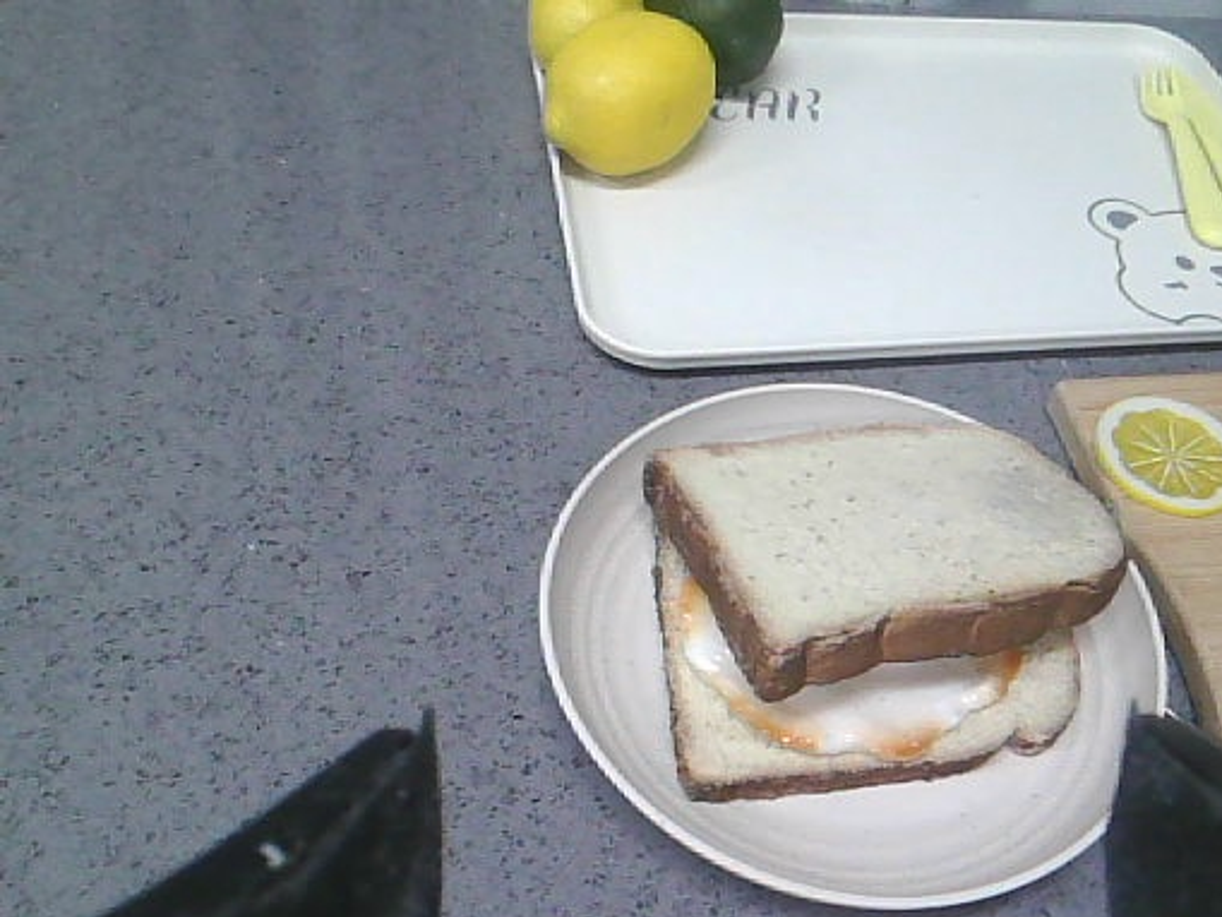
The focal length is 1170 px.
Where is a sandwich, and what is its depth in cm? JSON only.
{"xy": [877, 589], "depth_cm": 33.7}
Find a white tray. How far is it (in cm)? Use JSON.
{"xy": [925, 186], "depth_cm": 57.2}
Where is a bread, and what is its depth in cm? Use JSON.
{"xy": [846, 550], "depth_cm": 35.0}
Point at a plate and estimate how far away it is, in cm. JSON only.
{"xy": [963, 838], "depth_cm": 34.9}
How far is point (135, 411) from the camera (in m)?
0.41
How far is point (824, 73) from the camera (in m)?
0.63
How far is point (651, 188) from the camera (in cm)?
53.9
